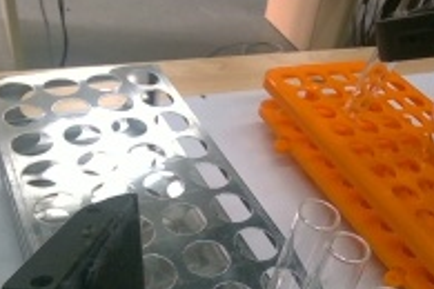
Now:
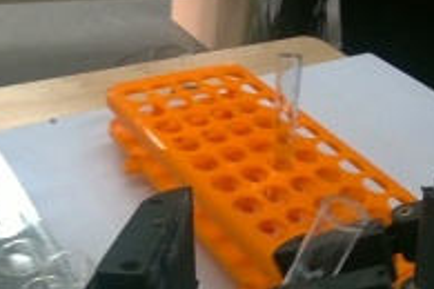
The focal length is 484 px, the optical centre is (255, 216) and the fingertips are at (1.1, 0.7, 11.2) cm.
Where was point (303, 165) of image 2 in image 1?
out of view
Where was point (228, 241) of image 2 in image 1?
[380, 224]
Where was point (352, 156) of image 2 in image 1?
out of view
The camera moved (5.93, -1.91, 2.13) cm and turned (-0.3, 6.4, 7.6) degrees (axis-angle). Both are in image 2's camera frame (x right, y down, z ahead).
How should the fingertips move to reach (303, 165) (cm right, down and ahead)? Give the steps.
Same point in image 1: out of view, so can't triangulate
Depth ~ 31.7 cm
Right of the camera = (x - centre x) * depth / focal length = (303 - 255) * 31.7 / 484 = 3.1 cm
Down from the camera = (y - centre y) * depth / focal length = (165 - 216) * 31.7 / 484 = -3.3 cm
Offset = (right, down, depth) - fingertips = (3.1, -3.3, 31.7) - (1.1, 0.7, 11.2) = (2.0, -4.0, 20.5) cm
Would the fingertips close on that exact spot? no
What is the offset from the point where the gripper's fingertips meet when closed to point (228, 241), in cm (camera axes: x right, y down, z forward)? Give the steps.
Same point in image 1: (380, 224)
Lens distortion: small
Without the rotation = (380, 224) rotated by (0.3, -6.4, -7.6) degrees = (324, 209)
Parallax in x = 324 - 228 = 96 px
Pixels from centre = 324 - 255 = 69 px
Depth = (focal length * move right - pixels from centre * move ahead) / parallax = (484 * 5.93 - 69 * 2.13) / 96 = (2870.12 - 146.97) / 96 = 2723.15 / 96 = 28.4 cm
Right of the camera = (x - centre x) * depth / focal length = (228 - 255) * 28.4 / 484 = -1.6 cm
Down from the camera = (y - centre y) * depth / focal length = (241 - 216) * 28.4 / 484 = 1.5 cm
Offset = (right, down, depth) - fingertips = (-1.6, 1.5, 28.4) - (1.1, 0.7, 11.2) = (-2.7, 0.8, 17.2) cm
Would the fingertips close on that exact spot? no
